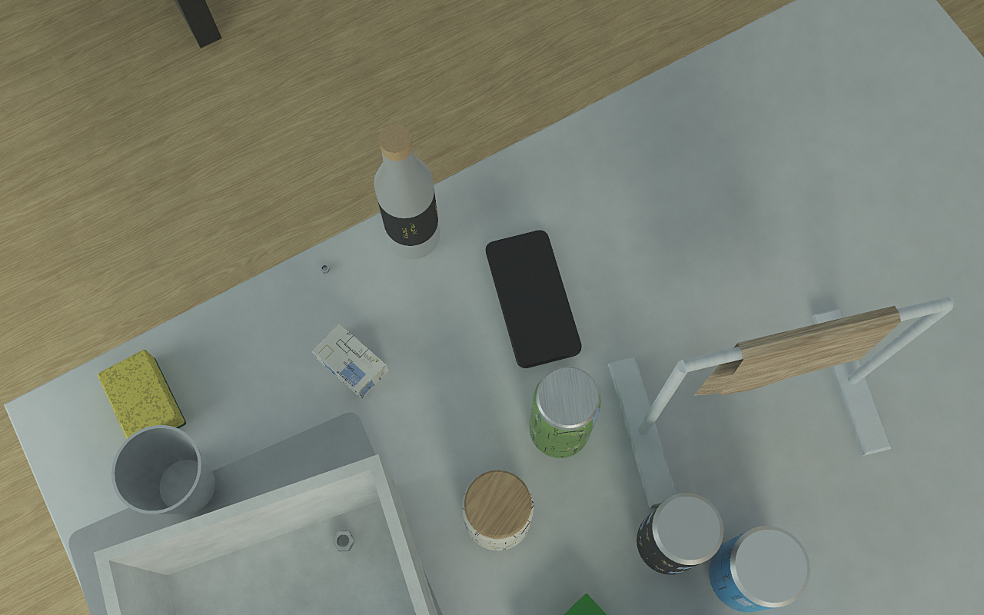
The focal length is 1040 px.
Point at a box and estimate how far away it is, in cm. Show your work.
Location: (350, 360)
Opposite edges: (325, 338), (375, 383)
Span in pixels = √((375 − 325)² + (383 − 338)²) = 67 px
Actual span ≈ 7.3 cm
Distance from the camera = focal length × actual span / span in pixels = 1040 × 7.3 / 67 = 113.3 cm
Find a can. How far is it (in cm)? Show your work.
Location: (679, 533)
Opposite edges: (655, 509), (705, 561)
Span in pixels = √((705 − 655)² + (561 − 509)²) = 72 px
Actual span ≈ 6.5 cm
Distance from the camera = focal length × actual span / span in pixels = 1040 × 6.5 / 72 = 93.9 cm
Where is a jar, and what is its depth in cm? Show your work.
Location: (497, 510)
Opposite edges: (497, 470), (497, 550)
Span in pixels = 550 − 470 = 80 px
Actual span ≈ 7.8 cm
Distance from the camera = focal length × actual span / span in pixels = 1040 × 7.8 / 80 = 101.4 cm
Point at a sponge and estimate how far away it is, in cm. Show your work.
Location: (140, 394)
Opposite edges: (113, 411), (167, 385)
Span in pixels = √((167 − 113)² + (411 − 385)²) = 60 px
Actual span ≈ 6.1 cm
Distance from the camera = focal length × actual span / span in pixels = 1040 × 6.1 / 60 = 105.7 cm
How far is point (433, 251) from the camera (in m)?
1.177
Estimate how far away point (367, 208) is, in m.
1.923
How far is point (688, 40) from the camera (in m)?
2.036
